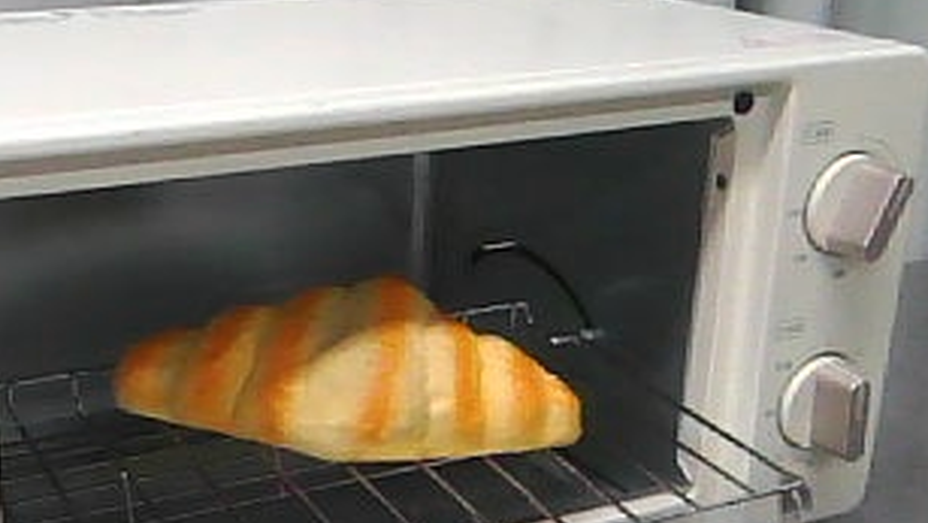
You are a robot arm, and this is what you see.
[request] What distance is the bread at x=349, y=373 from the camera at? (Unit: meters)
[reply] approx. 0.47 m
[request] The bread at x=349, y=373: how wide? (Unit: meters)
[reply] approx. 0.06 m
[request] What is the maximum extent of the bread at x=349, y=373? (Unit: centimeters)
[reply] approx. 14 cm
